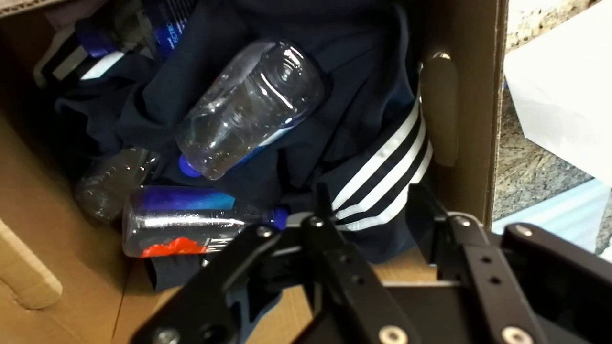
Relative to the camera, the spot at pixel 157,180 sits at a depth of 14.8in.
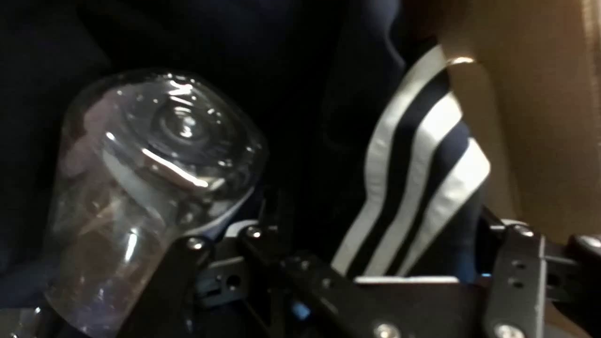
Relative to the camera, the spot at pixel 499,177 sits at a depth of 7.3in.
